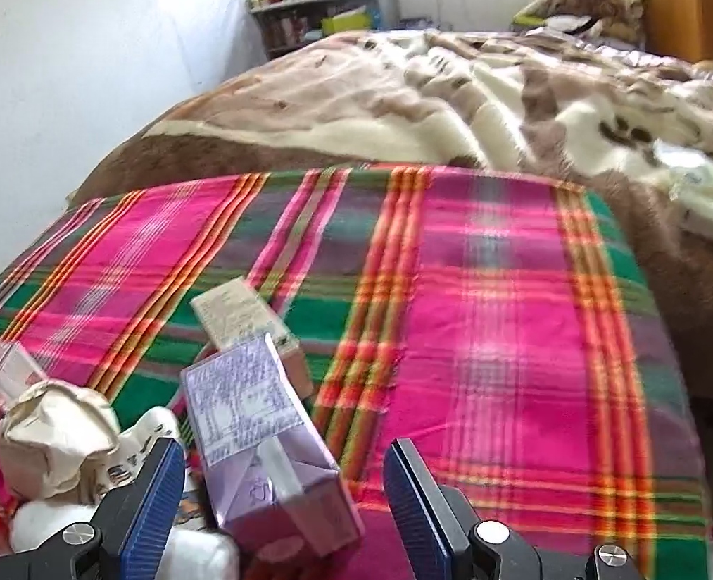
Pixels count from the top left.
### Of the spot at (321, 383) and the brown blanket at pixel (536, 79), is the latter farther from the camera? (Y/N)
Y

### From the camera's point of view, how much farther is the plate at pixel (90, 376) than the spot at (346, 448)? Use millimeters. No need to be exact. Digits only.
plate not visible

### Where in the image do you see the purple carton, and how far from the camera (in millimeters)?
(262, 424), 123 mm

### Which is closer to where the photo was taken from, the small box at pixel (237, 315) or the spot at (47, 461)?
spot at (47, 461)

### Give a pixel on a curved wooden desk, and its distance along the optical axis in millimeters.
not visible

